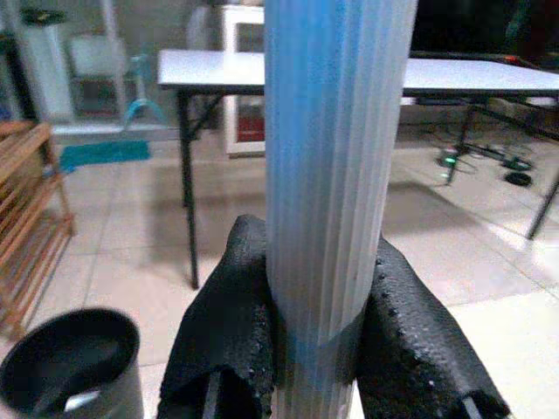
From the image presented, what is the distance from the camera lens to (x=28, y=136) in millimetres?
1117

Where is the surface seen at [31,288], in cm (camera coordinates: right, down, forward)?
(-81.2, 26.7, 115.1)

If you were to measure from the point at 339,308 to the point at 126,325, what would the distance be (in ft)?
2.845

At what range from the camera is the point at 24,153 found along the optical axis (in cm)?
107.5

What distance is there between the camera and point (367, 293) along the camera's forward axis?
6.4 centimetres

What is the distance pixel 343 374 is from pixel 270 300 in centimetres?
2.2

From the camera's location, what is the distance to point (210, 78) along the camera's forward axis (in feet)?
3.056

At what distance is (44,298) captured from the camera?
1.111 m

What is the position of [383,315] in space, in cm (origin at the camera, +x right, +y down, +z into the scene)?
(1.8, 1.9, 6.2)

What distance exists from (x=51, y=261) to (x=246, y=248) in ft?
4.602

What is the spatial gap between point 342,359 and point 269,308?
0.69 inches

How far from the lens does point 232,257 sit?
2.87 inches

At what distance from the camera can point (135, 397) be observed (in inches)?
31.58

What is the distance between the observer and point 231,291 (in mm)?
63

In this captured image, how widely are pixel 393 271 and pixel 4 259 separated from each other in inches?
46.87

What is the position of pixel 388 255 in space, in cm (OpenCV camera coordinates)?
(2.3, 1.0, 7.4)

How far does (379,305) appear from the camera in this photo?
0.208ft

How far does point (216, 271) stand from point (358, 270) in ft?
0.103
